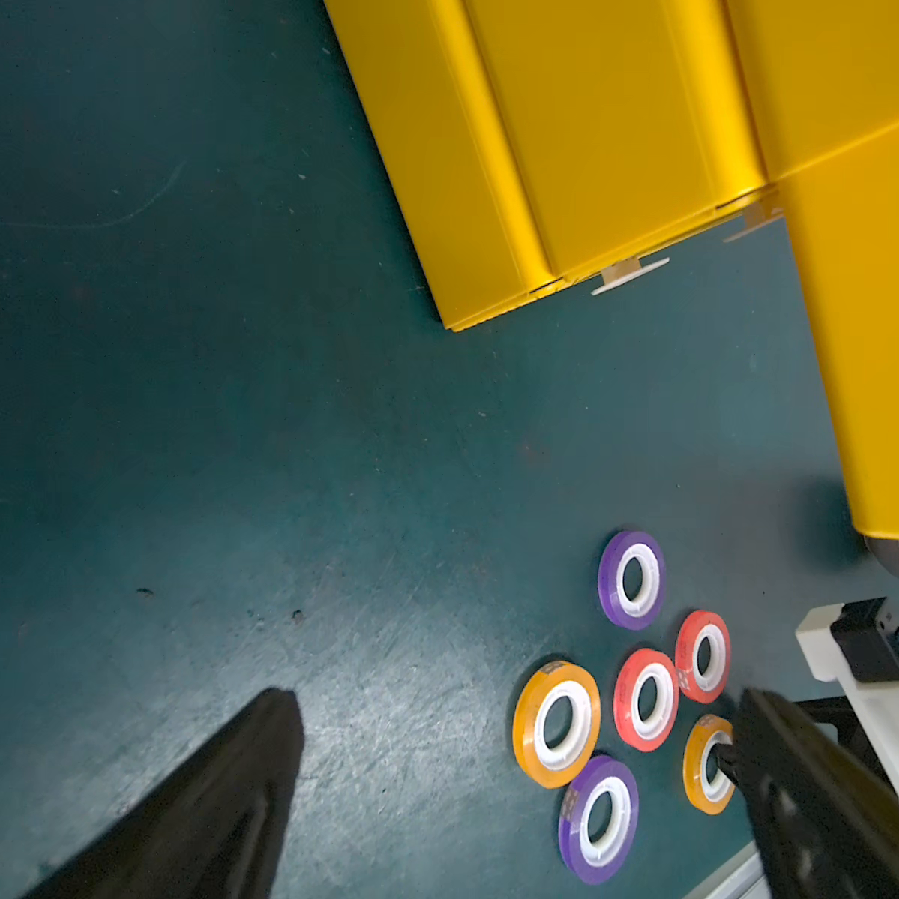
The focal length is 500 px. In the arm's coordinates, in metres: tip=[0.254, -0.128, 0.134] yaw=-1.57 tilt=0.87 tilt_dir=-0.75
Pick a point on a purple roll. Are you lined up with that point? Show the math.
Purple roll: at (590, 857)
Spot straight below the gripper: (321, 612)
Gap right in the image ≈ 0.141 m
Gap up in the image ≈ -0.132 m
Image right, in the arm's axes = (cos(yaw), sin(yaw)) = (cos(-1.57), sin(-1.57)) = (0.001, -1.000)
Image up, in the arm's axes = (-sin(yaw), cos(yaw)) = (1.000, 0.001)
Move = gap right × image right + gap up × image up = 0.141 × (0.001, -1.000) + (-0.132) × (1.000, 0.001) = (-0.132, -0.141) m
Target = tip + move = (0.254, -0.128) + (-0.132, -0.141) = (0.122, -0.269) m
Distance to move = √((-0.132)² + (-0.141)²) = 0.193 m
Lined up (within 0.02 m)? 0.193 ≥ 0.02, so no
